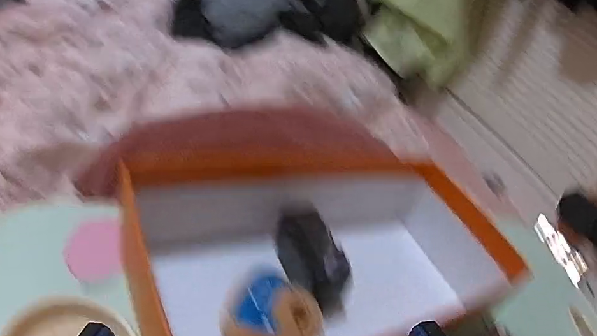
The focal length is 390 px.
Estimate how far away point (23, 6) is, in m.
0.918
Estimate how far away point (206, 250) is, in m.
0.250
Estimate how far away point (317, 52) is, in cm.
82.0
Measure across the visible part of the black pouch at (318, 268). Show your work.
True size ≈ 7.3 cm
Edges: (281, 211), (341, 304)
Size in the image = √((341 − 281)² + (304 − 211)²) = 111 px
